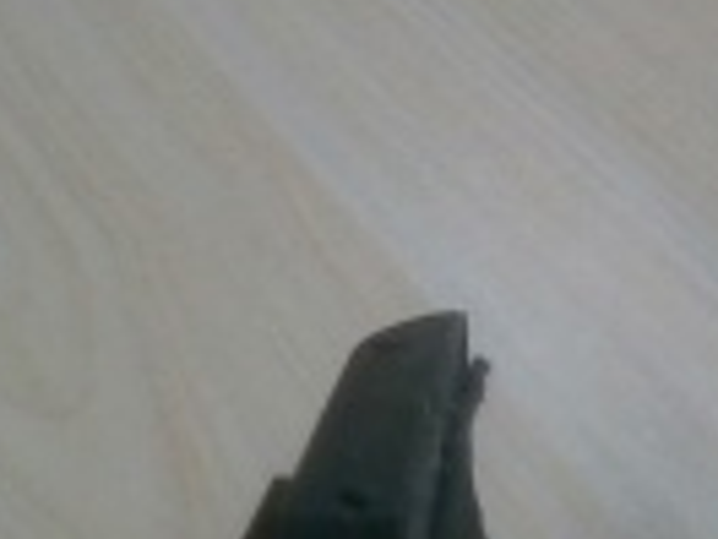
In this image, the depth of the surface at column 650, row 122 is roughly 174 mm.
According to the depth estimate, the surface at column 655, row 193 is 167 mm from the camera.
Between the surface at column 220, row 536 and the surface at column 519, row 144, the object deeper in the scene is the surface at column 519, row 144.
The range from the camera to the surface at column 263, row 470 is 157 mm.
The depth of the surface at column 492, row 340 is 160 mm.
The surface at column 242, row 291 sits 175 mm from the camera.
